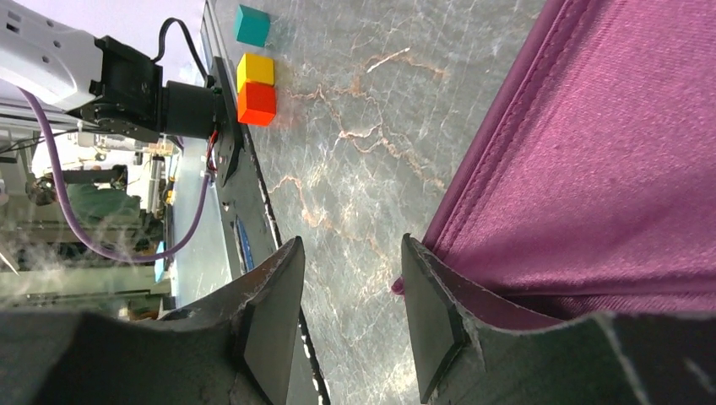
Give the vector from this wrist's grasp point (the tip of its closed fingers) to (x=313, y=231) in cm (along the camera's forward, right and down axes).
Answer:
(8.6, -2.6, 0.1)

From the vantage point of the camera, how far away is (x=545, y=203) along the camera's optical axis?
106 mm

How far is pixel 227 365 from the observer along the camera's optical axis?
6.0 centimetres

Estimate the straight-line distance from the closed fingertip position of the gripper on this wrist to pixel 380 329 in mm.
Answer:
50

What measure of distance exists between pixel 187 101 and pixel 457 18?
355 mm

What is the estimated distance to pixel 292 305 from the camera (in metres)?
0.12

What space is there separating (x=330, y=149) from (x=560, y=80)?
139mm

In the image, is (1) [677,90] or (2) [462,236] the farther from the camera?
(2) [462,236]

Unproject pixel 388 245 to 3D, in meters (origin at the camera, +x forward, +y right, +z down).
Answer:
(0.169, 0.015, 0.019)

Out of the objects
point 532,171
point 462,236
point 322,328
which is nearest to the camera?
point 532,171

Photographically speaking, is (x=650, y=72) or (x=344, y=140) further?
(x=344, y=140)

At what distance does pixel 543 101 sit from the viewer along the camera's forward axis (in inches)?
4.27

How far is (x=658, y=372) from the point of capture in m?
0.03

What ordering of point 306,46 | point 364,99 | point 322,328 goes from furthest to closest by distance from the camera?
point 306,46 > point 322,328 > point 364,99

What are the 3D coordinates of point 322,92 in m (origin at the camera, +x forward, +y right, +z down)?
(0.234, -0.021, -0.071)

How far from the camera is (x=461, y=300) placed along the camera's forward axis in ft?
0.27

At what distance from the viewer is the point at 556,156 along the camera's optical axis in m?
0.10

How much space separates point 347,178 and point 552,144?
116mm

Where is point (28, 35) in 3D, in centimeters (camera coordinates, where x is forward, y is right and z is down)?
(29.0, -26.2, -13.4)

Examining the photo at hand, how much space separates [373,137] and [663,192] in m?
0.12

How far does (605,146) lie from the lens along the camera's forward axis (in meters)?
0.09

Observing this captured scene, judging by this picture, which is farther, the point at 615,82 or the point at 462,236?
the point at 462,236

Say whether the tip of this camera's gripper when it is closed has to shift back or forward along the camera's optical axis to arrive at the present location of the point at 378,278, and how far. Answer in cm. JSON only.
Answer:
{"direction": "forward", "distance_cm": 2.5}

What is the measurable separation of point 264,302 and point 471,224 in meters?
0.08

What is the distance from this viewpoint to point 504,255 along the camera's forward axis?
11.5 cm

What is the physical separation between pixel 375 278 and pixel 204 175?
40.7cm

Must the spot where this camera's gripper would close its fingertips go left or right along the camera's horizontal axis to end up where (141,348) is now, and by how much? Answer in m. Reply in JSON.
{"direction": "left", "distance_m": 0.023}
